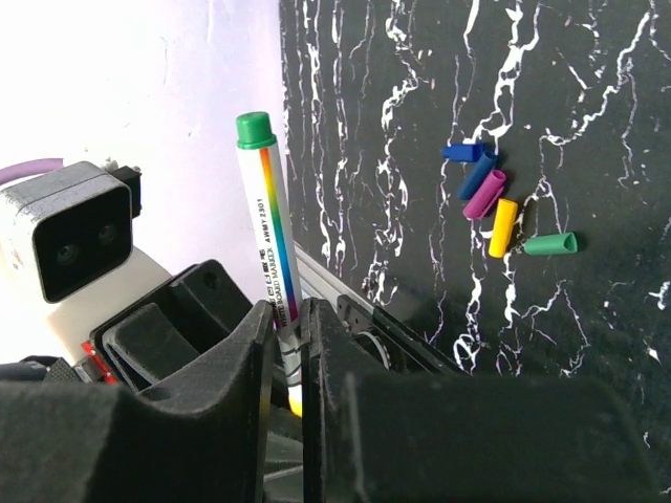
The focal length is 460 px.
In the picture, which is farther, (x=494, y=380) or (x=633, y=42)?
(x=633, y=42)

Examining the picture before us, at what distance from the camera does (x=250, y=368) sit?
90mm

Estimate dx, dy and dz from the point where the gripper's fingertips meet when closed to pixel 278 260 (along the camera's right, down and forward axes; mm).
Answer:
(-2, -16, -14)

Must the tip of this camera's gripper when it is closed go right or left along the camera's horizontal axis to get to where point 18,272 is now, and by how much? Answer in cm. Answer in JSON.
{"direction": "left", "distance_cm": 10.2}

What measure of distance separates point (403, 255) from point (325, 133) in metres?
0.187

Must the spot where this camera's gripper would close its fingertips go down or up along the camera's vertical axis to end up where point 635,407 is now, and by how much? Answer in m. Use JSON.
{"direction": "down", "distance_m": 0.072}

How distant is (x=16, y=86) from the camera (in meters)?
0.502

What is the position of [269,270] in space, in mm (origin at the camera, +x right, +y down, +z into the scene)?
(-20, 6, 136)

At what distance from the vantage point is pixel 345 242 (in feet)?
1.803

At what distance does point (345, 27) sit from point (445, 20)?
14.7 cm

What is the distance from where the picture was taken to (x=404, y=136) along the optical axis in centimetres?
41.1

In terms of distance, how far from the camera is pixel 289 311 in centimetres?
14.4

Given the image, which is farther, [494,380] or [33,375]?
[33,375]

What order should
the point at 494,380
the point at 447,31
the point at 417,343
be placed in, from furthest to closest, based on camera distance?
the point at 417,343
the point at 447,31
the point at 494,380

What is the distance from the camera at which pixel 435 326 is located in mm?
422

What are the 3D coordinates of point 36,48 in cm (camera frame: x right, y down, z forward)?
(-34.1, -23.1, 50.0)

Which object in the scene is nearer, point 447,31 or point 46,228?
point 46,228

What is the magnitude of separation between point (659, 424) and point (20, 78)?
0.664 metres

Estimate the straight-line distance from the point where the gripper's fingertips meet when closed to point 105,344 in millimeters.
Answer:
72

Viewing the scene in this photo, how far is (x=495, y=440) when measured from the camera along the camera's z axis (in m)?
0.032

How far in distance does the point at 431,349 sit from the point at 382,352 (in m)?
0.065

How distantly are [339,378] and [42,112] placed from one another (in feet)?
1.953

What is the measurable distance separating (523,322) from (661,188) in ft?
0.425

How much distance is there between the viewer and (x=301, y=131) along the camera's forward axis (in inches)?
23.54

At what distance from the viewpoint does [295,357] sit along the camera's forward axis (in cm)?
15.1

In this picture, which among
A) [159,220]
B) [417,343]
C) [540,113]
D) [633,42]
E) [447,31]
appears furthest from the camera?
[159,220]

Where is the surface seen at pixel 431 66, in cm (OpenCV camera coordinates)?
(7.6, -14.7, 36.5)
